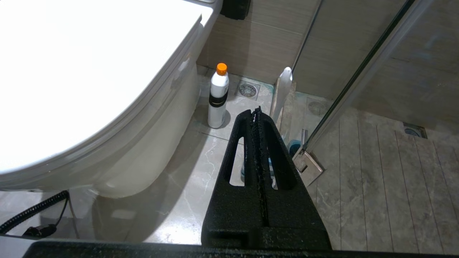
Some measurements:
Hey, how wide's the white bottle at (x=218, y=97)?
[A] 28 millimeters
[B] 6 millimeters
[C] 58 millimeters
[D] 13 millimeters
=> [C]
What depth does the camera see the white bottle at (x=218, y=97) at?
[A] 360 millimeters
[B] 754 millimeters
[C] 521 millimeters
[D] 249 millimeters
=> [B]
